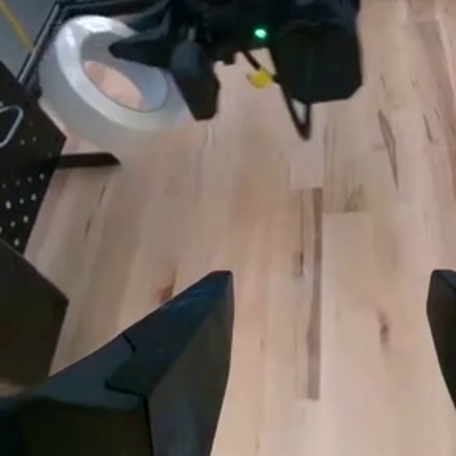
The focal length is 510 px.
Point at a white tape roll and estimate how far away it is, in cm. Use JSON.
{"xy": [104, 121], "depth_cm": 38.6}
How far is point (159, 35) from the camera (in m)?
0.406
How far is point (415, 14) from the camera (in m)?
0.606
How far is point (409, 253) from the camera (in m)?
0.434
